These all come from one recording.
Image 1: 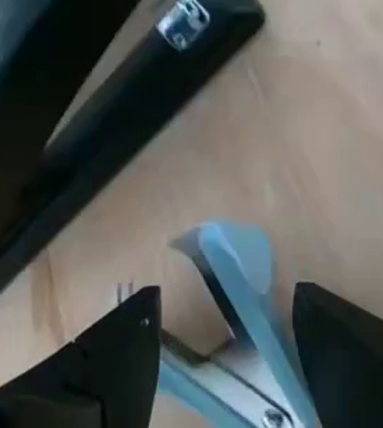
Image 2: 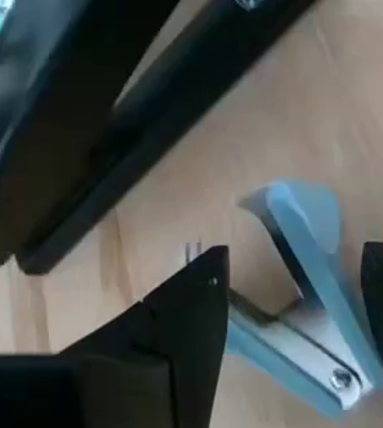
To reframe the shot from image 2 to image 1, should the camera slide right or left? Right.
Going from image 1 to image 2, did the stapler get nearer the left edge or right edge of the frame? Right edge.
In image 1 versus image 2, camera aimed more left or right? Right.
